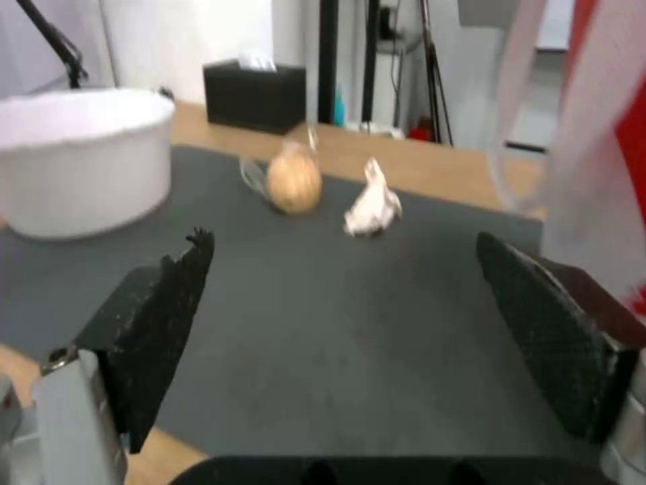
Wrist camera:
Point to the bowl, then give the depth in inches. (81, 162), 14 inches
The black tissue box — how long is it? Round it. 9 inches
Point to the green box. I don't see any green box in this image.
